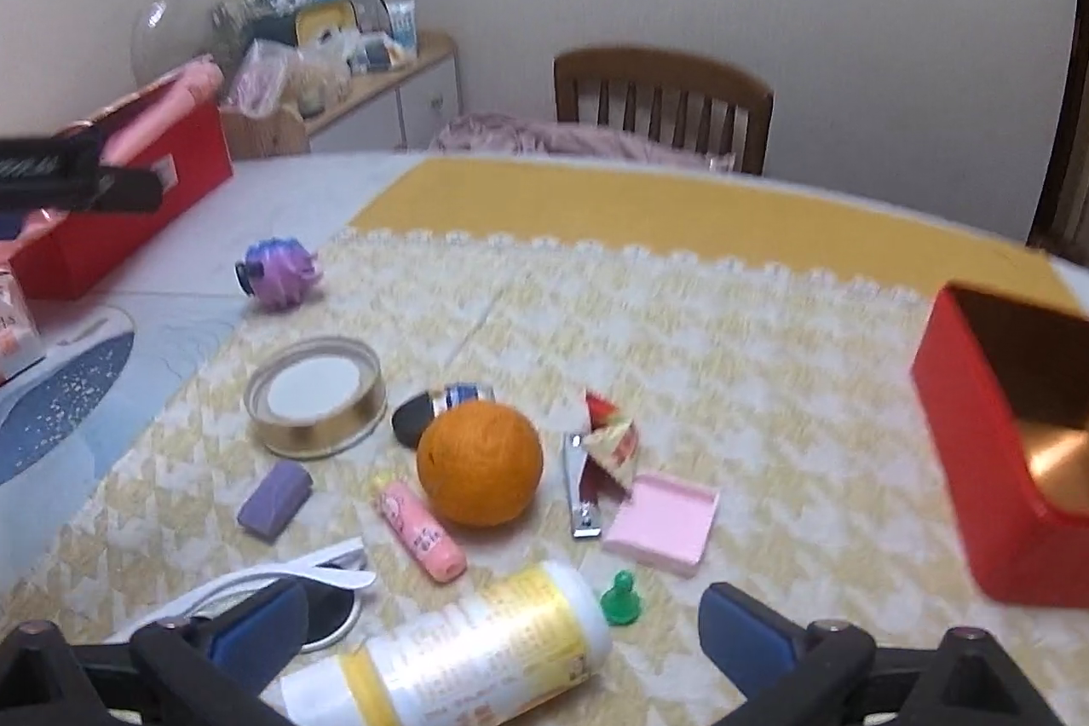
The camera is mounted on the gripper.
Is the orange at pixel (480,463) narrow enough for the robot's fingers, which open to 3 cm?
No
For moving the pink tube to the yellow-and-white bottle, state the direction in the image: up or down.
Down
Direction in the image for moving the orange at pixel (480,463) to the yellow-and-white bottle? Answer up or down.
Down
